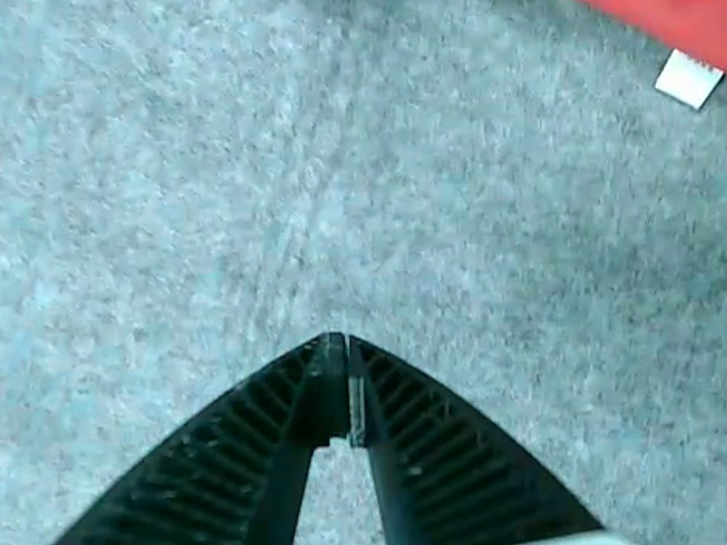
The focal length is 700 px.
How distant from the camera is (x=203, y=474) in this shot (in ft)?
0.313

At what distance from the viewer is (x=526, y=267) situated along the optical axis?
0.207 metres

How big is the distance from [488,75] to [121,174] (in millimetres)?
116

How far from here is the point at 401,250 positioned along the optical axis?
0.210 m

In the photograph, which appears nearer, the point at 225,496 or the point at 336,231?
the point at 225,496

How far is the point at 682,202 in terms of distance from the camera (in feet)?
0.665

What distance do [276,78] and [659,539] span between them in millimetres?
176

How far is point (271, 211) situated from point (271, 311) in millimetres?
31

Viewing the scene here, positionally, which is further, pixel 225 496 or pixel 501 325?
pixel 501 325

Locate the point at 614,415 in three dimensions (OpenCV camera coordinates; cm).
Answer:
(7.3, 4.2, 20.7)

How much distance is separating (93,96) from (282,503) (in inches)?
6.34

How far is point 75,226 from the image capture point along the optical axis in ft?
0.724

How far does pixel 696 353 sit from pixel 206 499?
0.533 feet

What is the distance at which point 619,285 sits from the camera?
205 millimetres

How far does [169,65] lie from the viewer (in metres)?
0.214

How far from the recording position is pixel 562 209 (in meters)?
0.206

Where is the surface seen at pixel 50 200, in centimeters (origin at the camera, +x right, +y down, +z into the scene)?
(-9.8, -2.3, 22.1)

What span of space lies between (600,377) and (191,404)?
0.124 meters

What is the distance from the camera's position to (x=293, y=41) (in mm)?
210

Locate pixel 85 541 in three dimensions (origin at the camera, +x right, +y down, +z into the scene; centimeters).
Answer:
(-3.2, 3.1, 8.3)
